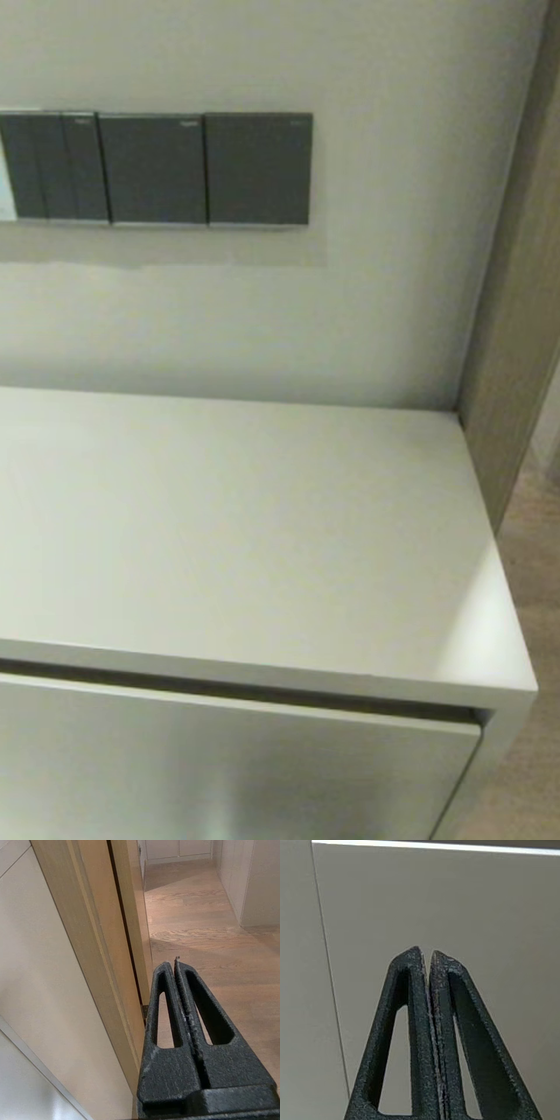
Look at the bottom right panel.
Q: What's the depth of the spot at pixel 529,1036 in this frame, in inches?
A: Roughly 14.0 inches from the viewpoint.
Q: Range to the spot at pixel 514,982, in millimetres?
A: It's roughly 318 millimetres from the lens.
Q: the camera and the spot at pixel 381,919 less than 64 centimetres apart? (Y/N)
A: Y
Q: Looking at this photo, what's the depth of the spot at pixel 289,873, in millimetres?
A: It's roughly 273 millimetres from the lens.
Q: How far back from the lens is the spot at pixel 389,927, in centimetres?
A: That's 29.5 centimetres.
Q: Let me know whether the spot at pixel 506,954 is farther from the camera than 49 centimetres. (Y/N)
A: N
